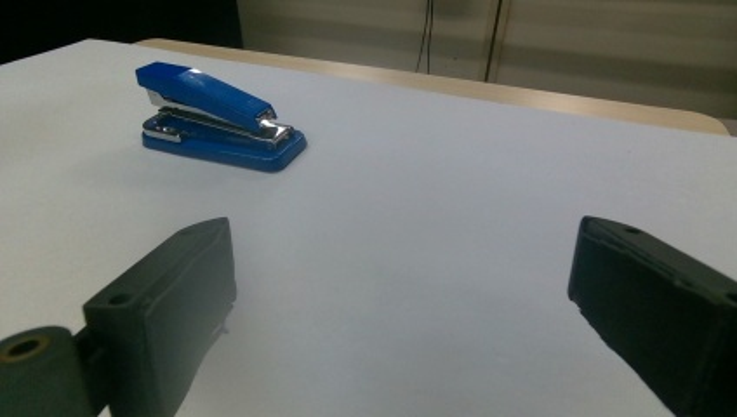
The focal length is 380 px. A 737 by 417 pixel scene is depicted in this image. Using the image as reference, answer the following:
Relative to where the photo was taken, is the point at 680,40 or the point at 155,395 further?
the point at 680,40

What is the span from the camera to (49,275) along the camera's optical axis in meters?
0.202

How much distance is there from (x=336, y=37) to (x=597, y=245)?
1574 mm

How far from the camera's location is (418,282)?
194 mm

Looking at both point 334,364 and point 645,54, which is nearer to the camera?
point 334,364

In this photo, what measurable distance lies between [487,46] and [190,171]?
132.5 centimetres

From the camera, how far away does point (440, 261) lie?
0.205 metres

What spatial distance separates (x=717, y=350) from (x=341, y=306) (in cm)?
14.3

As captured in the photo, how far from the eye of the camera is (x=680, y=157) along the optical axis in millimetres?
277

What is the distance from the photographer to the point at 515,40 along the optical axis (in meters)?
1.302

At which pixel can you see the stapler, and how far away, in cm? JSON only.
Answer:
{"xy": [216, 117], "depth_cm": 28.3}

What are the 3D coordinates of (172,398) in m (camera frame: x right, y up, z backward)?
(-0.034, -0.033, -0.066)

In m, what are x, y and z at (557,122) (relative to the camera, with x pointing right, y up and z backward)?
(0.163, 0.073, -0.324)

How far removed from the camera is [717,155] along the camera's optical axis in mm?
277

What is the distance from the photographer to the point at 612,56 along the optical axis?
1213mm

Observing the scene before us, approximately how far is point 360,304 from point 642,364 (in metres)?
0.125

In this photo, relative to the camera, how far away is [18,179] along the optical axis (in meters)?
0.273
